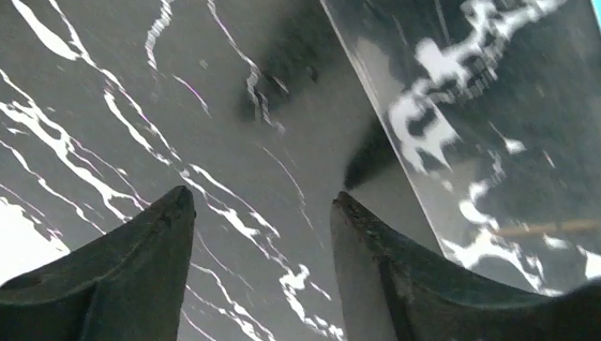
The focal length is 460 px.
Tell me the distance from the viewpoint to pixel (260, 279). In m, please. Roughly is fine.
0.22 metres
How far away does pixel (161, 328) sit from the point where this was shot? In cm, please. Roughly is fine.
10 centimetres
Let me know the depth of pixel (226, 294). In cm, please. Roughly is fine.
24 centimetres
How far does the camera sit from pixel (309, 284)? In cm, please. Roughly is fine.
21 centimetres
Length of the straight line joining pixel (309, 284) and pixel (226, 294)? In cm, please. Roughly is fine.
6 centimetres
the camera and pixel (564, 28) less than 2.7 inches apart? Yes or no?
no
